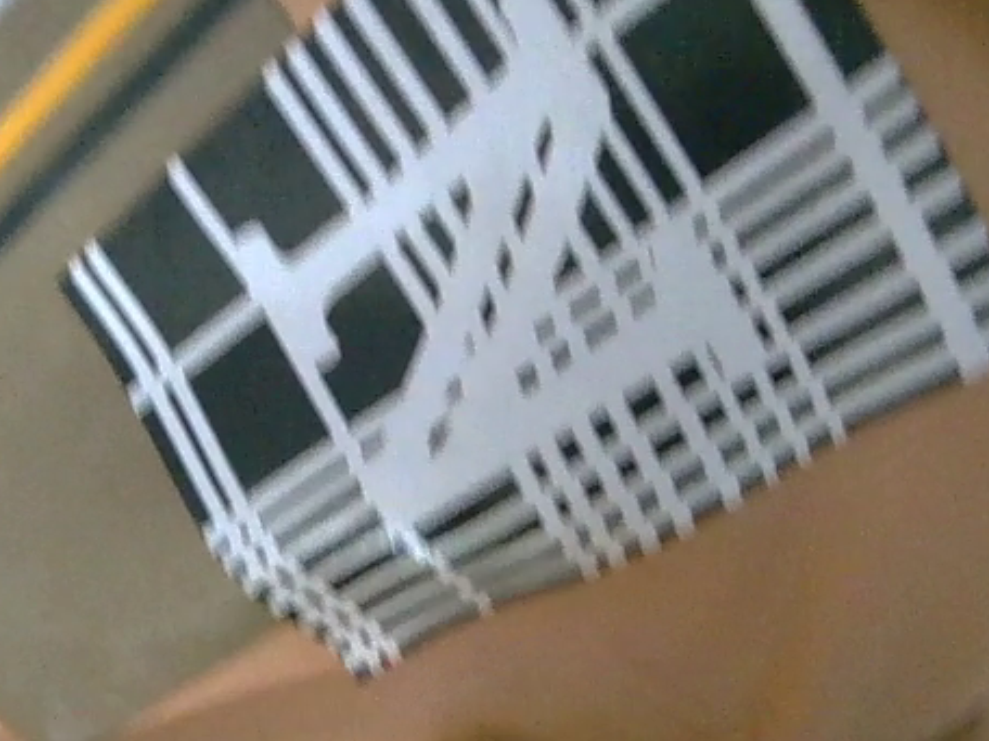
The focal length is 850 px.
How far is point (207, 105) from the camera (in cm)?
8.0
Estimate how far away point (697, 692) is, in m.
0.086
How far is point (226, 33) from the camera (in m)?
0.078
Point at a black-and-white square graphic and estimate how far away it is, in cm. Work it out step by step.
Position in the image: (543, 258)
Opposite edges: (161, 449), (890, 61)
Size in the image = √((890 − 161)² + (449 − 61)²) = 826 px
Physical size ≈ 7.9 cm
Depth = focal length × physical size / size in the image = 850 × 7.9 / 826 = 8.1 cm
